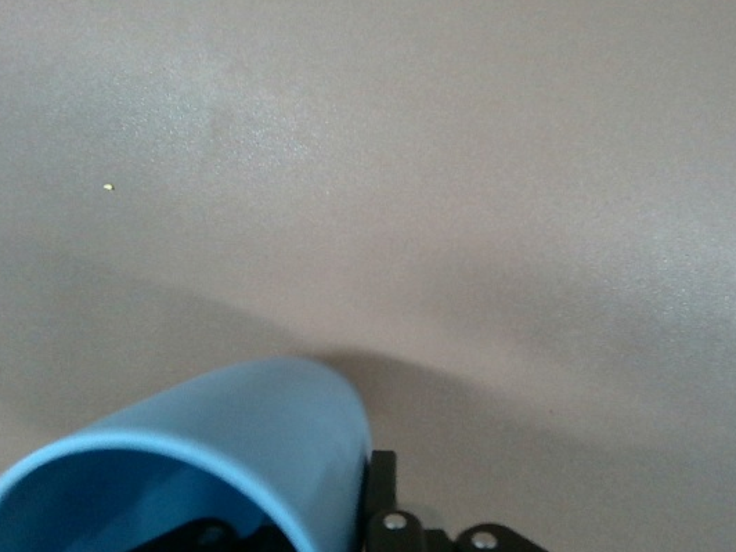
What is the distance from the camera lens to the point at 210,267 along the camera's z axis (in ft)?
0.735

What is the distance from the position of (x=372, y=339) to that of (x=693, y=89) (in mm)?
155

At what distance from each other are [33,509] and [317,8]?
7.25 inches

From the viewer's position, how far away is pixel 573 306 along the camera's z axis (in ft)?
0.686

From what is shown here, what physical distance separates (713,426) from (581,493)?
60 mm

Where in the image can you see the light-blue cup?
[224,435]

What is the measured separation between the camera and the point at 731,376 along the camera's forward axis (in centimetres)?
20.5

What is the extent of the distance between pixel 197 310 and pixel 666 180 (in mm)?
194

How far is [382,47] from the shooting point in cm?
20.6

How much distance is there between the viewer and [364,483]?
150 mm

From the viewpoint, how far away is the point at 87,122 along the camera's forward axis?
0.731 feet

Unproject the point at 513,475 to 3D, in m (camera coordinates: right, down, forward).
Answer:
(0.062, 0.084, 0.220)

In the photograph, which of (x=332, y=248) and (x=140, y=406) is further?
(x=332, y=248)

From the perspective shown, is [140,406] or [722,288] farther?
[722,288]

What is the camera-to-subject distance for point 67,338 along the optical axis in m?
0.235

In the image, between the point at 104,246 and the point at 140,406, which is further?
the point at 104,246

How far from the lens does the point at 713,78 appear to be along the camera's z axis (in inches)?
7.62

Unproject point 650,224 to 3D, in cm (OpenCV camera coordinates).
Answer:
(10.9, -2.0, 20.2)
